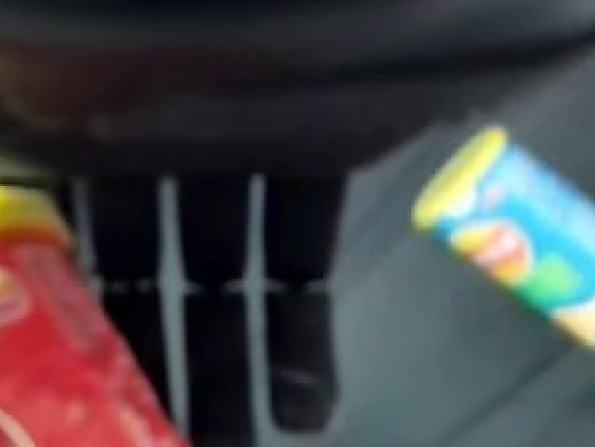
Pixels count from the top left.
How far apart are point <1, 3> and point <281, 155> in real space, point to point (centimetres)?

3.8 centimetres

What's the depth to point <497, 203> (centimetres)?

35.2 centimetres

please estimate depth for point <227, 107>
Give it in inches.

2.6 inches

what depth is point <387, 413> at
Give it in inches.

21.3 inches

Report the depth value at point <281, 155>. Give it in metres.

0.080 metres

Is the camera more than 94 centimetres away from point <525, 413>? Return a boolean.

False

